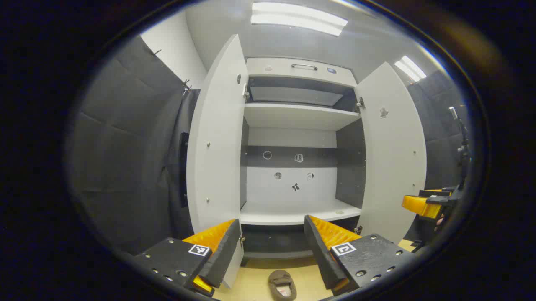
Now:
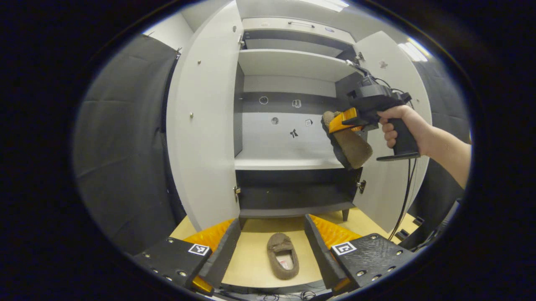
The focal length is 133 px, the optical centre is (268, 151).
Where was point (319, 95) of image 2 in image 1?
[320, 147]
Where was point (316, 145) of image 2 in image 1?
[316, 198]
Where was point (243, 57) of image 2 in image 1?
[249, 111]
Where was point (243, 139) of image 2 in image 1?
[247, 194]
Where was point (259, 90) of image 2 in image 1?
[263, 144]
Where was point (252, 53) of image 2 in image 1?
[257, 107]
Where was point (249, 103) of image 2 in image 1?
[253, 158]
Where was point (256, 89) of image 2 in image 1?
[260, 143]
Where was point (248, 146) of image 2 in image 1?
[252, 201]
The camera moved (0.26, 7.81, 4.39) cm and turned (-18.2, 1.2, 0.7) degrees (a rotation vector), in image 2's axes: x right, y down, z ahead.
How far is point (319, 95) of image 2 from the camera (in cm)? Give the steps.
In image 1: (320, 147)
Lens distortion: too large to triangulate
Depth ≈ 53.3 cm
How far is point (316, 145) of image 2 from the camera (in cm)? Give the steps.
In image 1: (316, 198)
Lens distortion: too large to triangulate
Depth ≈ 59.7 cm
